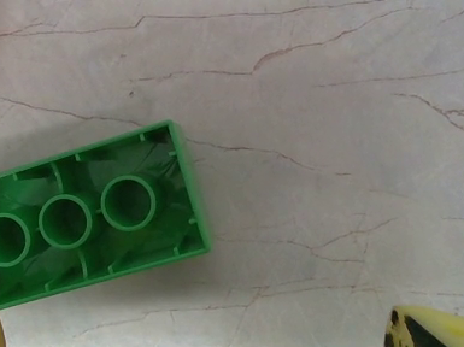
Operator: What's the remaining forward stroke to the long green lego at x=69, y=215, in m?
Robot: approx. 0.033 m
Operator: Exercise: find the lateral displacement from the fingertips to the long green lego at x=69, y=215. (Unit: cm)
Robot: left: 3.1 cm
